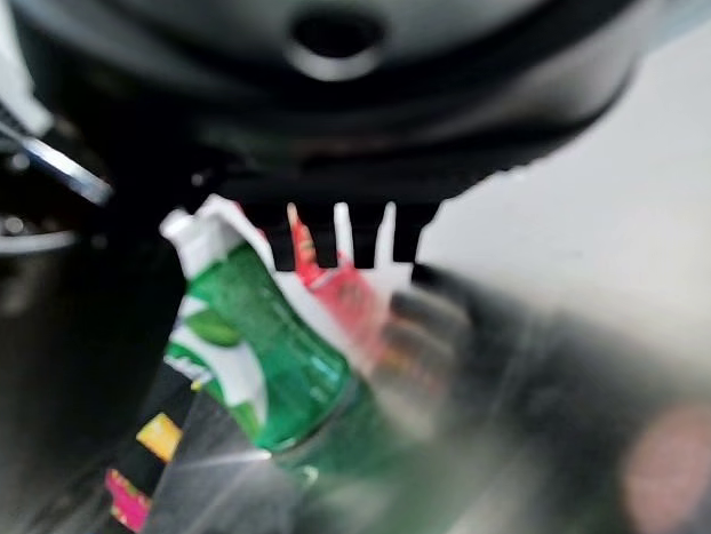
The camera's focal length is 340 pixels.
[INFO] the surface at column 618, row 309 range from camera: 77 mm
[INFO] the surface at column 188, row 301 depth: 119 mm
[INFO] deeper of the surface at column 52, row 162 and the surface at column 384, row 444: the surface at column 384, row 444
[INFO] the surface at column 188, row 301 distance from the surface at column 384, row 444: 80 mm
[INFO] farther item, the surface at column 218, row 320 vs the surface at column 145, row 363: the surface at column 218, row 320
[INFO] distance camera to the surface at column 314, row 377: 127 mm
[INFO] point-to-point distance the surface at column 618, row 309–the surface at column 145, row 363: 102 mm
